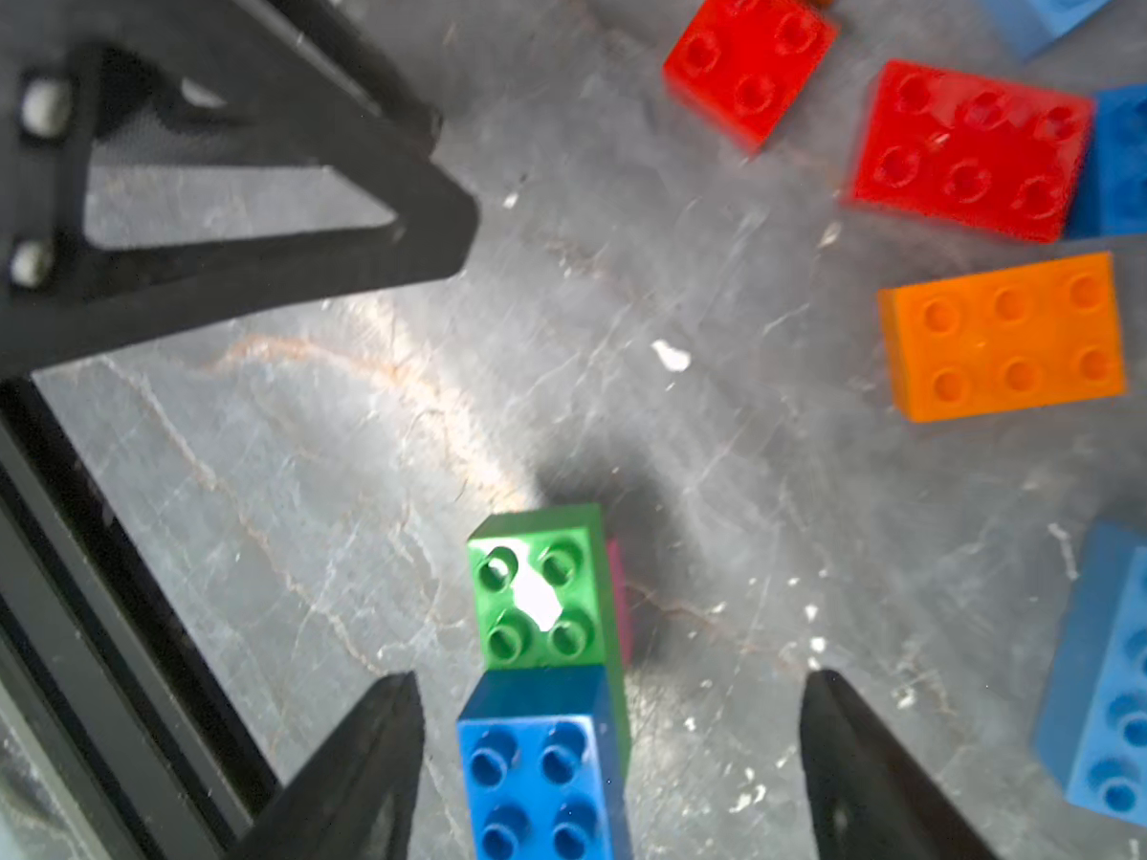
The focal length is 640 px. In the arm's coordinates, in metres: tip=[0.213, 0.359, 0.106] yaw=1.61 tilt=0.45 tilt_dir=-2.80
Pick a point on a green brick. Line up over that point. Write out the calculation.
Green brick: pixel (533, 553)
Where the gripper would land: (659, 509)
Gap right in the picture ≈ -0.028 m
Gap up in the picture ≈ 0.001 m
Picture right, in the arm's axes = (cos(yaw), sin(yaw)) = (cos(1.61), sin(1.61)) = (-0.039, 0.999)
Picture up, in the arm's axes = (-sin(yaw), cos(yaw)) = (-0.999, -0.039)
Move = gap right × picture right + gap up × picture up = -0.028 × (-0.039, 0.999) + 0.001 × (-0.999, -0.039) = (0.000, -0.028) m
Goal = tip + move = (0.213, 0.359) + (0.000, -0.028) = (0.213, 0.331) m
Distance to move = √(0.000² + (-0.028)²) = 0.028 m
Lined up to begin with (within 0.02 m)? 0.028 ≥ 0.02, so no
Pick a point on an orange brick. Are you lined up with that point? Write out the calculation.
Orange brick: pixel (999, 342)
Where the gripper would land: (659, 509)
Gap right in the picture ≈ 0.084 m
Gap up in the picture ≈ 0.048 m
Picture right, in the arm's axes = (cos(yaw), sin(yaw)) = (cos(1.61), sin(1.61)) = (-0.039, 0.999)
Picture up, in the arm's axes = (-sin(yaw), cos(yaw)) = (-0.999, -0.039)
Move = gap right × picture right + gap up × picture up = 0.084 × (-0.039, 0.999) + 0.048 × (-0.999, -0.039) = (-0.051, 0.082) m
Goal = tip + move = (0.213, 0.359) + (-0.051, 0.082) = (0.162, 0.441) m
Distance to move = √((-0.051)² + 0.082²) = 0.097 m
Lined up (within 0.02 m)? 0.097 ≥ 0.02, so no
